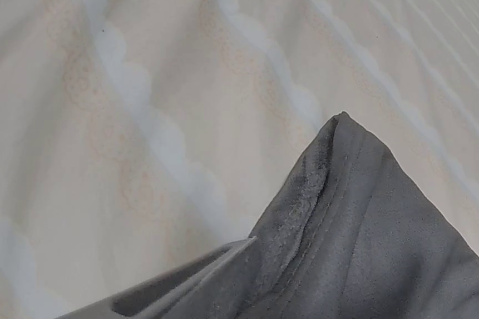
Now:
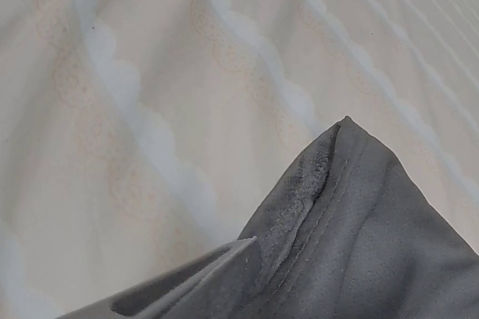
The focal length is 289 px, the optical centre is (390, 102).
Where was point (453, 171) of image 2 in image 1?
[456, 173]
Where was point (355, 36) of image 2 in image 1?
[361, 39]
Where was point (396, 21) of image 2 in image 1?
[400, 24]
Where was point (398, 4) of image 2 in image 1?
[402, 6]
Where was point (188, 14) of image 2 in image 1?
[197, 17]
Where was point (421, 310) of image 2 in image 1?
[425, 309]
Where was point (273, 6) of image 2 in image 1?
[280, 9]
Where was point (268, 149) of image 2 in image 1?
[277, 151]
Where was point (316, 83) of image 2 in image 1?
[323, 85]
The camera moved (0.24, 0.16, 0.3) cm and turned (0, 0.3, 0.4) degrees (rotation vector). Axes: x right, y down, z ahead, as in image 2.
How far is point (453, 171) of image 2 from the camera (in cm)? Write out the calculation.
Same point in image 1: (456, 173)
Lens distortion: small
Corrected for the turn = (456, 173) rotated by (0, -0.3, -0.4) degrees = (455, 172)
Parallax in x = 455 − 453 = 2 px, too small to triangulate
Depth ≈ 22.4 cm
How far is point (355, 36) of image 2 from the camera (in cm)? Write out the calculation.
Same point in image 1: (361, 39)
Lens distortion: small
Corrected for the turn = (361, 39) rotated by (0, -0.3, -0.4) degrees = (359, 39)
Parallax in x = 359 − 355 = 4 px, too small to triangulate
Depth ≈ 22.9 cm
